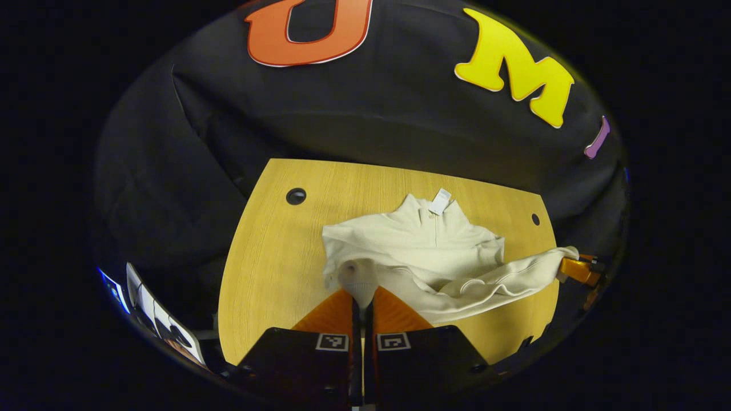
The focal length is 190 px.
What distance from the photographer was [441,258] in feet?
1.104
